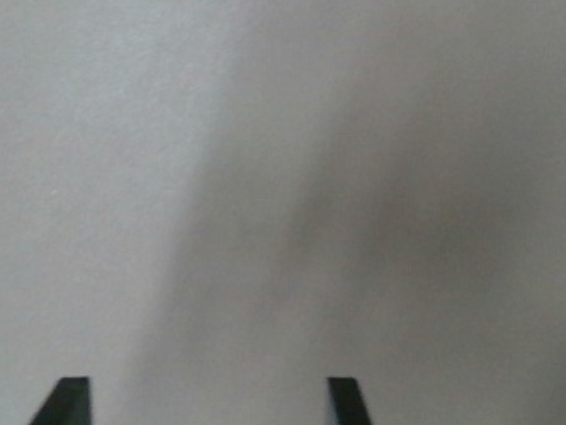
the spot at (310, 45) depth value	22.9 cm
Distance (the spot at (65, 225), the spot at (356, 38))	12.5 cm
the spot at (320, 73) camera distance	23.2 cm
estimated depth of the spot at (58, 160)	23.5 cm
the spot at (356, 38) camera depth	23.0 cm
